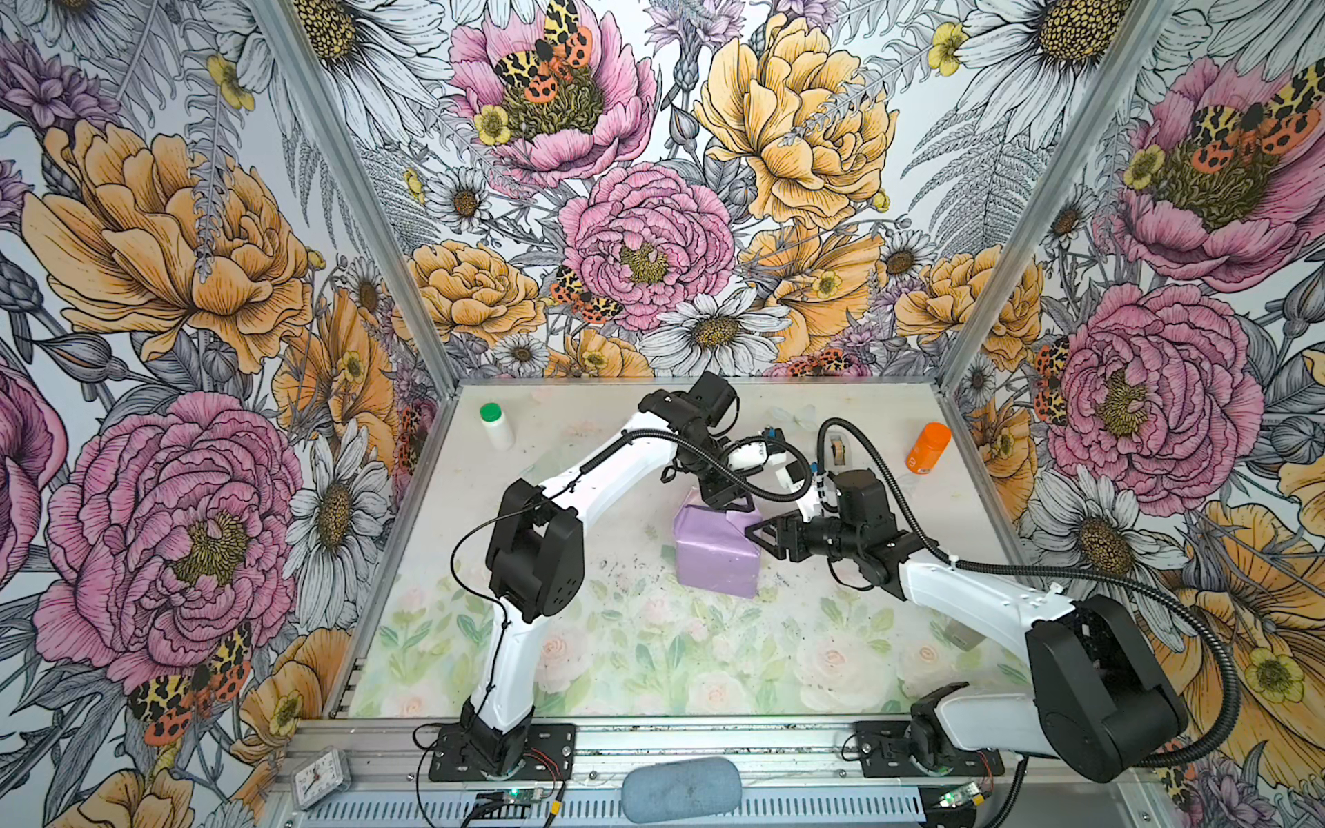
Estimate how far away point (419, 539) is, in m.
0.979
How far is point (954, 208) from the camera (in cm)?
96.9
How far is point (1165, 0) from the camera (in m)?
0.717
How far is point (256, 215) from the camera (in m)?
0.710
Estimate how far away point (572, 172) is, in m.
0.920
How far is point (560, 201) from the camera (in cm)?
96.4
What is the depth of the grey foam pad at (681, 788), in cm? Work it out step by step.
Opposite edges: (621, 797), (741, 780)
True size ≈ 16.2 cm
Size in pixels = √((741 − 621)² + (797 − 780)²) = 121 px
Focal length ≈ 520 px
Depth = focal length × true size ÷ size in pixels = 520 × 16.2 ÷ 121 = 69.6 cm
